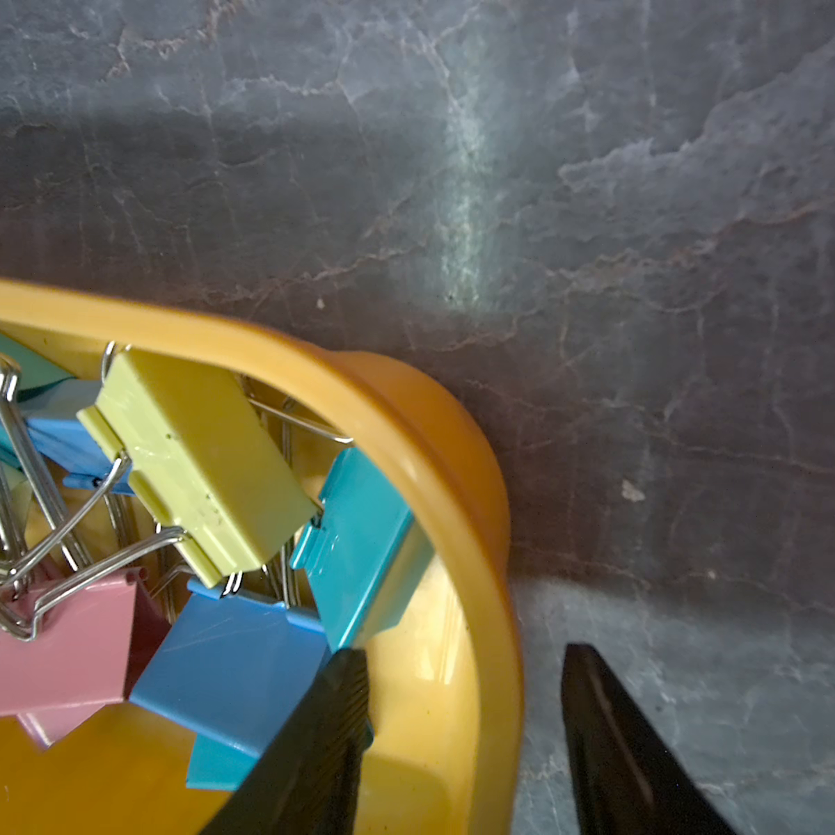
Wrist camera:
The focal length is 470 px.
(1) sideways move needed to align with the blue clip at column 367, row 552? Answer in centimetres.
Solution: 2.2 cm left.
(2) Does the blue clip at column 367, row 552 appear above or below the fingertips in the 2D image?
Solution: Above.
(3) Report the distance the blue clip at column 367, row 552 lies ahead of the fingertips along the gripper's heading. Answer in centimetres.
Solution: 2.2 cm.
